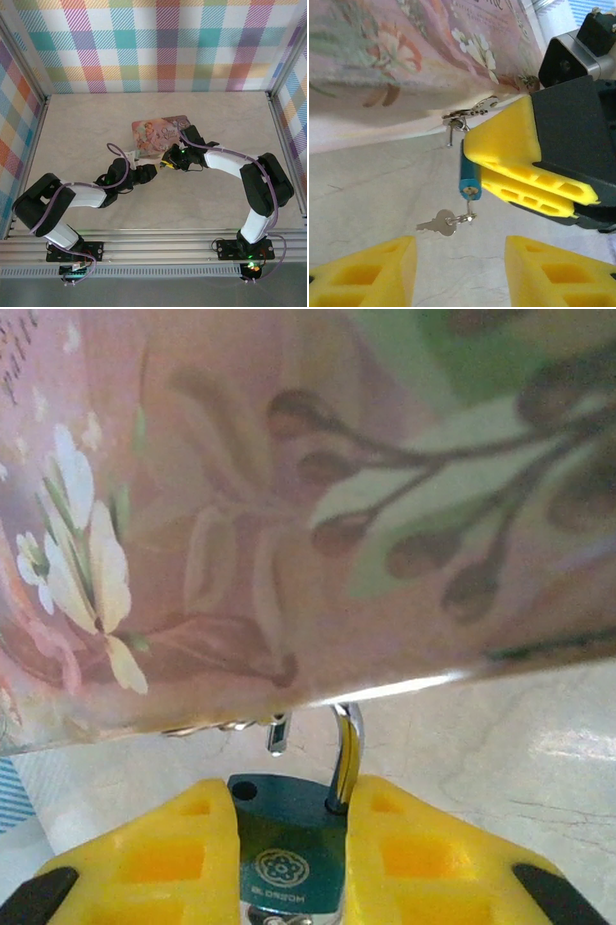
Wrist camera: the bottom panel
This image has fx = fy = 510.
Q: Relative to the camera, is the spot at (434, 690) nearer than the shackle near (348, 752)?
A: no
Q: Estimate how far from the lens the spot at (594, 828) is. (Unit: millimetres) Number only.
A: 123
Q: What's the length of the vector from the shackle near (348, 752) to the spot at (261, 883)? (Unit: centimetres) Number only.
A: 2.5
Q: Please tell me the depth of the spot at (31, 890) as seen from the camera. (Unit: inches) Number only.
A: 2.2
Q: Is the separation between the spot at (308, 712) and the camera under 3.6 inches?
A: no
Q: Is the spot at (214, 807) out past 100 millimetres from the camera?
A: no
